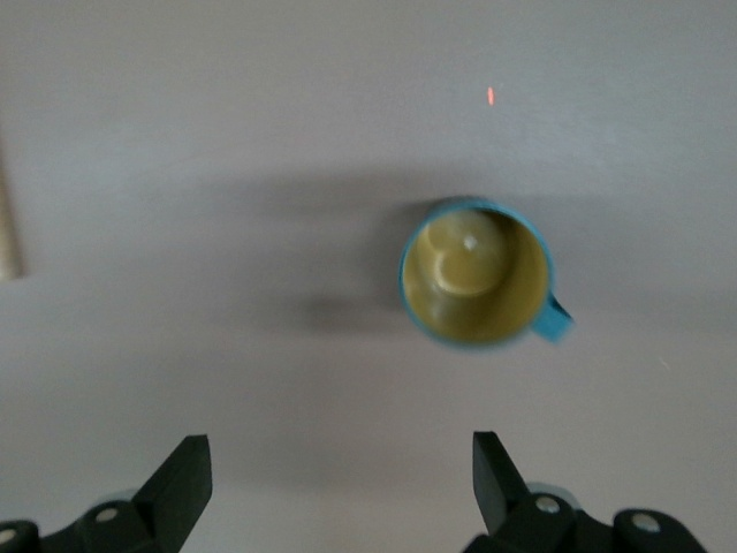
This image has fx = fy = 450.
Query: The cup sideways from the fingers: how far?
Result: 9.0 cm to the right.
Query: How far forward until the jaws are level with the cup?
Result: Approximately 16.8 cm.
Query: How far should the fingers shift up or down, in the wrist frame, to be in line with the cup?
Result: 4.1 cm up.
